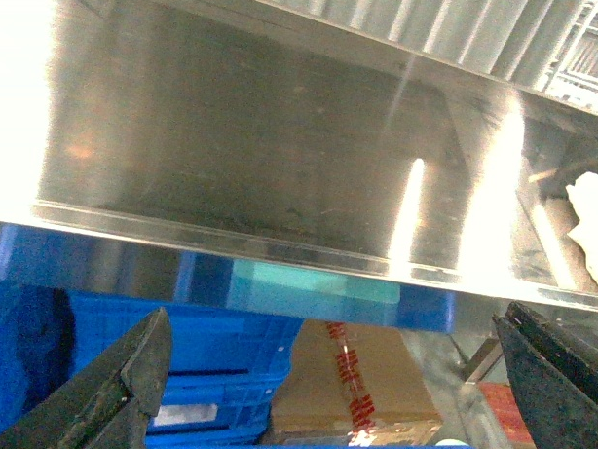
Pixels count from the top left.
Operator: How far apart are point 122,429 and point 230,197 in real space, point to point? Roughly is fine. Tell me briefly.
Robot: About 275 mm.
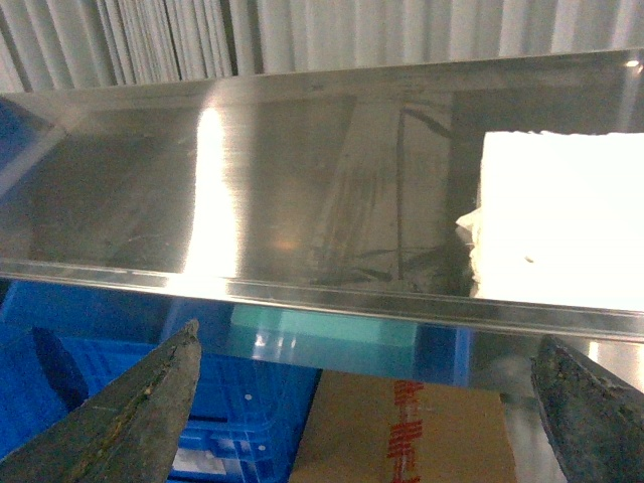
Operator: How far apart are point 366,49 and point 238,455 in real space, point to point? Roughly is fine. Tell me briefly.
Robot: About 1178 mm.
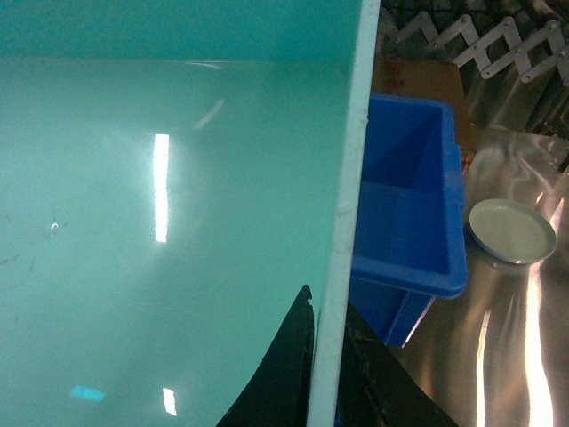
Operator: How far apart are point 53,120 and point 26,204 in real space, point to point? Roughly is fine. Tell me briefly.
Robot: About 50 mm.
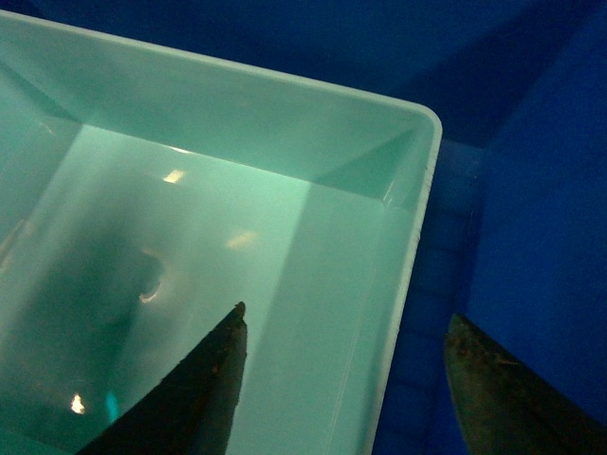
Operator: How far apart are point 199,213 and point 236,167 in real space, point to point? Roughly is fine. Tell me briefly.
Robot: About 44 mm.
